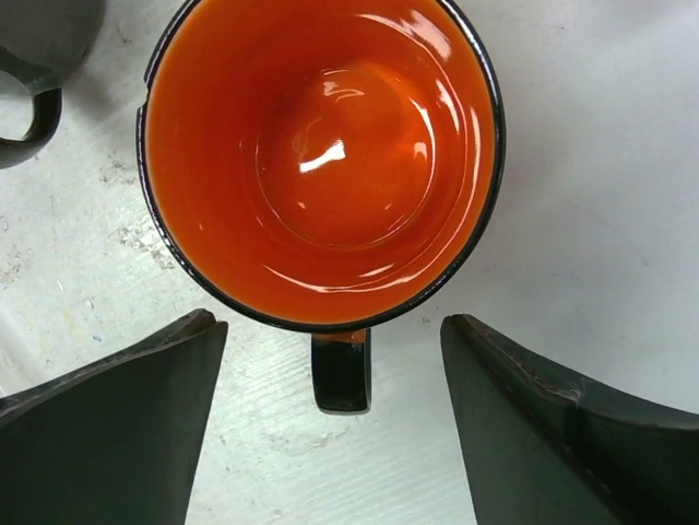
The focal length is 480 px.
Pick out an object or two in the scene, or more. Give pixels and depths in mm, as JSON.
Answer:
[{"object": "orange mug", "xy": [322, 164], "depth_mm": 185}]

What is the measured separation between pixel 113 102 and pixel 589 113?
19.3cm

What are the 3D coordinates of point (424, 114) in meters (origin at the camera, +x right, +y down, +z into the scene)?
(0.027, -0.054, 0.175)

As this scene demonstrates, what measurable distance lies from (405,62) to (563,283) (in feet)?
0.357

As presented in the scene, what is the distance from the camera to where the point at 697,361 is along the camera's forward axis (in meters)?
0.196

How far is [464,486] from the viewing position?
0.214 meters

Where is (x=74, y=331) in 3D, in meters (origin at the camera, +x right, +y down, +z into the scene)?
(-0.128, 0.032, 0.217)

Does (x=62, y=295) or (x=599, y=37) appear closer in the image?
(x=599, y=37)

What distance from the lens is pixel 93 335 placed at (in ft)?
0.711

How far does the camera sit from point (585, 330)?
0.649 feet

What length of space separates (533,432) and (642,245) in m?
0.141

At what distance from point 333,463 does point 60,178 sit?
0.580 feet

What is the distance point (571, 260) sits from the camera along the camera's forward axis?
193 mm

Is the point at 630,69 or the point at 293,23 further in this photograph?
the point at 630,69

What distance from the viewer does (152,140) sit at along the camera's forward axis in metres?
0.113

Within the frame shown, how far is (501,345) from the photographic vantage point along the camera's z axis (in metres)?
0.111

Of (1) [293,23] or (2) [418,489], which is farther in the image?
(2) [418,489]

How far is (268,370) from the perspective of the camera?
213mm
